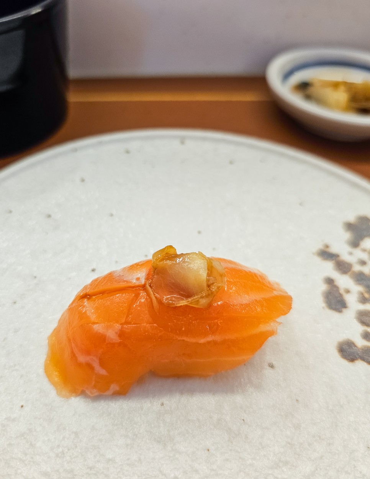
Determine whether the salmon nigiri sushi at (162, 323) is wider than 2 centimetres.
yes
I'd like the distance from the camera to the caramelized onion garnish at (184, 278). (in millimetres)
164 millimetres
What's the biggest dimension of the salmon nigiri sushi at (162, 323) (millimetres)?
66 millimetres
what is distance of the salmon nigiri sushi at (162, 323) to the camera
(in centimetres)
16.8 centimetres
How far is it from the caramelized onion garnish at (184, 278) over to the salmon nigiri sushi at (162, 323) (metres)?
0.014 metres
